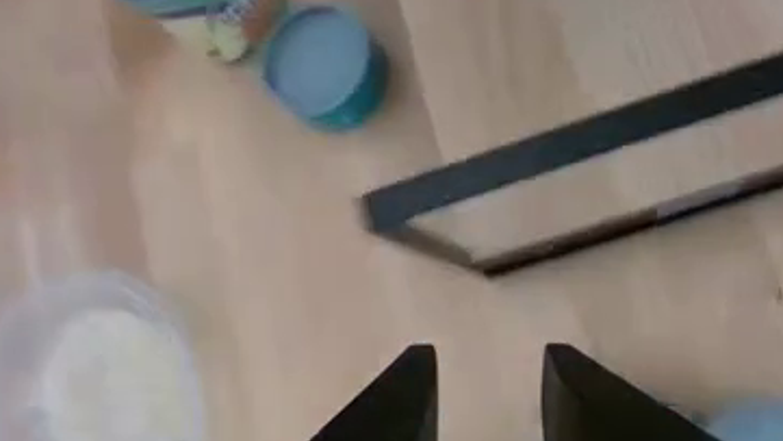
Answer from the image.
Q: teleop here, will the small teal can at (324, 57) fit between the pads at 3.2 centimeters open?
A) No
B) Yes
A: A) No
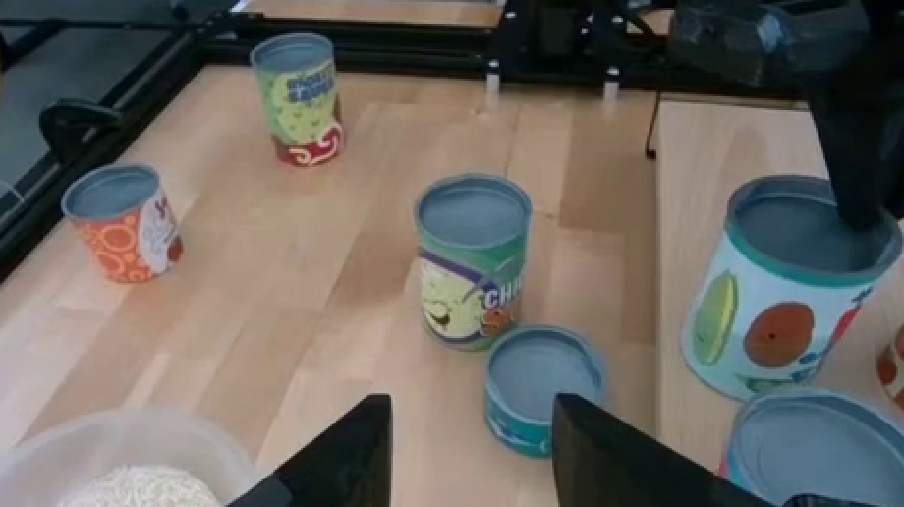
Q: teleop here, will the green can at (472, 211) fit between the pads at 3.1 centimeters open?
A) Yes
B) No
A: B) No
